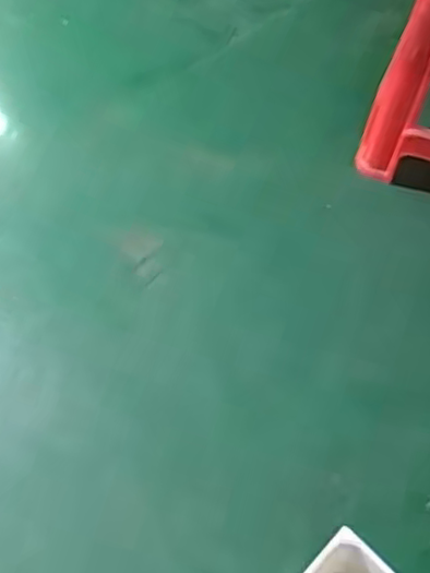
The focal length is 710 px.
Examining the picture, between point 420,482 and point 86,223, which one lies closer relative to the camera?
point 420,482

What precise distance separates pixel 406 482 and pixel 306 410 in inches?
7.99

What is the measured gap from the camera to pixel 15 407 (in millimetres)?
1304

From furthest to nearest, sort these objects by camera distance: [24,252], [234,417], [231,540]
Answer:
[24,252] > [234,417] > [231,540]

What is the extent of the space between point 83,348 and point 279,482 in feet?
1.424

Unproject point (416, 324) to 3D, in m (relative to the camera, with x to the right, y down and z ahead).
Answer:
(0.379, 0.069, 1.352)

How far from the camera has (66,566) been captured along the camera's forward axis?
1159 mm

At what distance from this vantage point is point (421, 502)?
1.190 meters

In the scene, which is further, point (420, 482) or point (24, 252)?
point (24, 252)

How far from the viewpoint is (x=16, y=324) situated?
1.375 m

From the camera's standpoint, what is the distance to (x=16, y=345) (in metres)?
1.361

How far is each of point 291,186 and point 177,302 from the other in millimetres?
342

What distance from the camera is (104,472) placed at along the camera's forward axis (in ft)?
4.092

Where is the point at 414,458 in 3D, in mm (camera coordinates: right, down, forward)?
(334, 285, 1233)

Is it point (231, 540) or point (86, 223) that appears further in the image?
point (86, 223)

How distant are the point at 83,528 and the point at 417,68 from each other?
993mm

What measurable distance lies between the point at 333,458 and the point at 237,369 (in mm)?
231

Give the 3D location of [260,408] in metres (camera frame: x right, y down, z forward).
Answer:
(0.081, 0.215, 1.311)

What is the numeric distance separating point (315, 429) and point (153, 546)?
33.3 centimetres

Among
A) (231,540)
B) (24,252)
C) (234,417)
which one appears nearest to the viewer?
(231,540)

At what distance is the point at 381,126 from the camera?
142.6 cm

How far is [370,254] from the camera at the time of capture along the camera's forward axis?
1.415m

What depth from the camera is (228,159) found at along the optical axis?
1.541 metres
